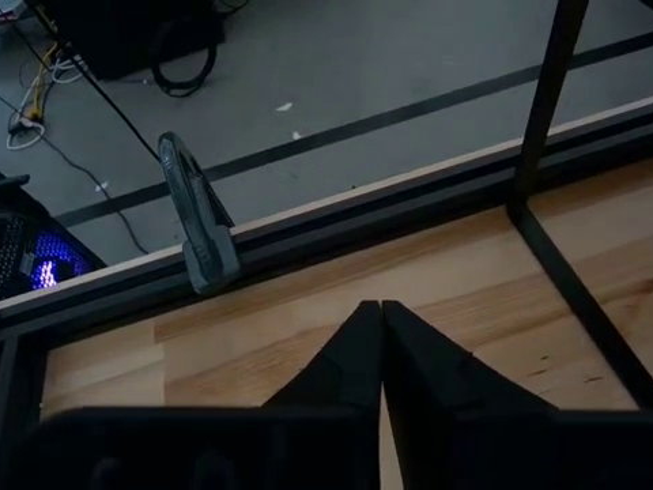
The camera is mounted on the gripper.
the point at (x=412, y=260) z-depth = 218 millimetres
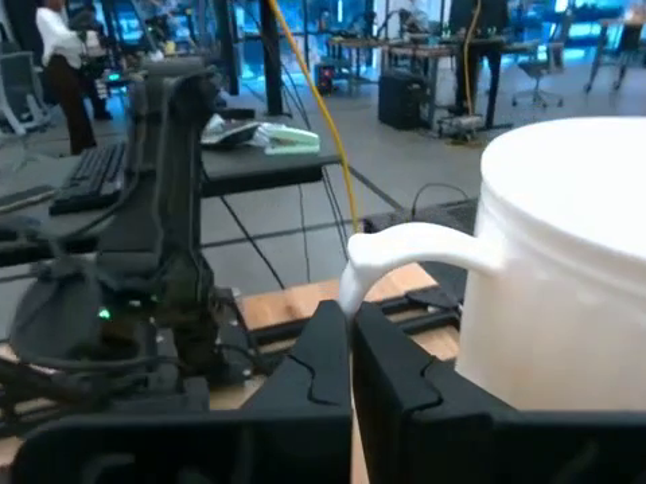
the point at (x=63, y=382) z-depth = 493 millimetres
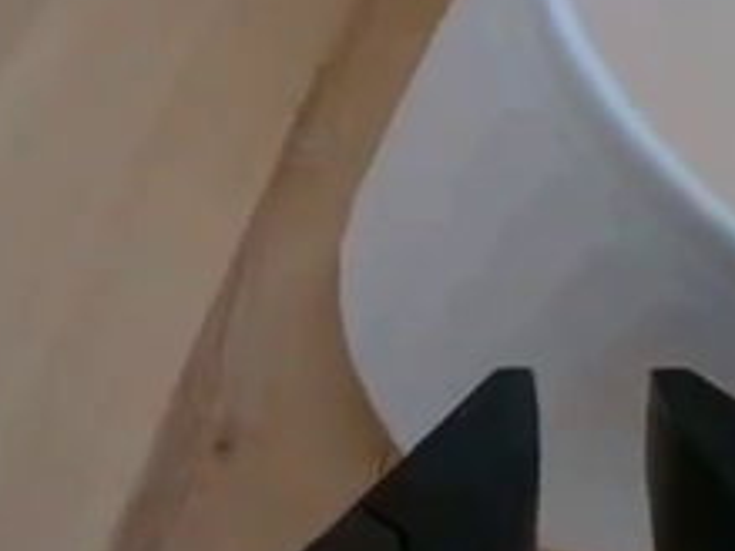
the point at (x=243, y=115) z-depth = 198 millimetres
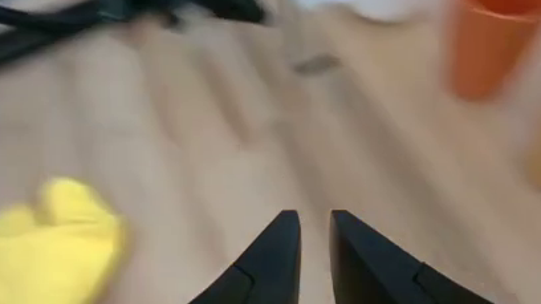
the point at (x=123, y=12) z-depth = 693 millimetres
